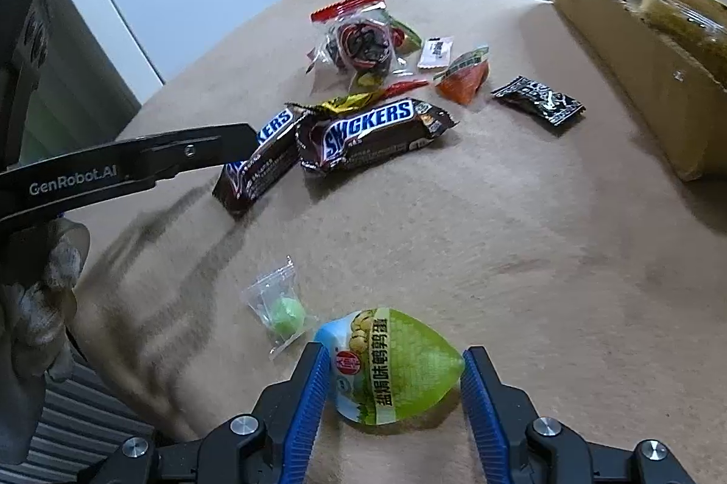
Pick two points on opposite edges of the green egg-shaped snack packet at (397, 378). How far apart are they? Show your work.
Real size ≈ 3.9 cm
Endpoints: (376, 308), (410, 421)
Size in pixels = sqrt((410 - 376)^2 + (421 - 308)^2) = 118 px
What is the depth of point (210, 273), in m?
0.17
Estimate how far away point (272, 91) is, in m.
0.26
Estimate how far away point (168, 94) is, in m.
0.32
